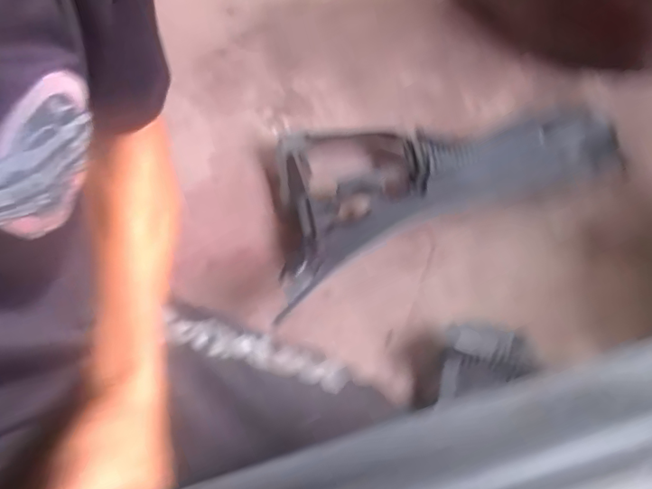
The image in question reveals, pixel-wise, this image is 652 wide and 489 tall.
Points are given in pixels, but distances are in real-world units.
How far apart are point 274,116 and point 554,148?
48.4cm

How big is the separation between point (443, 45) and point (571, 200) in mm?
463

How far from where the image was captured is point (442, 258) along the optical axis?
883mm

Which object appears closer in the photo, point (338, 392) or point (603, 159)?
point (338, 392)

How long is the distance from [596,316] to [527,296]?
0.328 ft

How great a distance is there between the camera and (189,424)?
39.7 centimetres

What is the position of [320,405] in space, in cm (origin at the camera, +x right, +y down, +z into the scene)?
(-0.5, 13.6, 45.8)

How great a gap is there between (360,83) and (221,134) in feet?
0.917

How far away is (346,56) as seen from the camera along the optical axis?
1108mm

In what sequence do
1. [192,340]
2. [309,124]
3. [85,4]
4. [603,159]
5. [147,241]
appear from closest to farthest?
1. [85,4]
2. [147,241]
3. [192,340]
4. [603,159]
5. [309,124]

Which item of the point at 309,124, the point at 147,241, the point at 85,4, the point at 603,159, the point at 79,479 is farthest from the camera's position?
the point at 309,124

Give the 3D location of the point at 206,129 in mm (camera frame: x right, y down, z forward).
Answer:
(-211, -201, 994)

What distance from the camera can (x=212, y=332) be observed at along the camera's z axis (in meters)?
0.469

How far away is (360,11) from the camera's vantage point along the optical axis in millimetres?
1230

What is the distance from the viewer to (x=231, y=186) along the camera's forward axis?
0.938m

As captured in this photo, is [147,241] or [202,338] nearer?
[147,241]

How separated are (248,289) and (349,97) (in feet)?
1.359

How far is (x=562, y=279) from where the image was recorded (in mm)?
842

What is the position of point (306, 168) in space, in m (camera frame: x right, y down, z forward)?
(-0.030, -0.119, 0.883)

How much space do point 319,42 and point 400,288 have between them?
1.910 feet

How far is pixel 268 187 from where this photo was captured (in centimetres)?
92.5

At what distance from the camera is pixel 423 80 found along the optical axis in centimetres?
107.4

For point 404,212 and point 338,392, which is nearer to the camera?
point 338,392
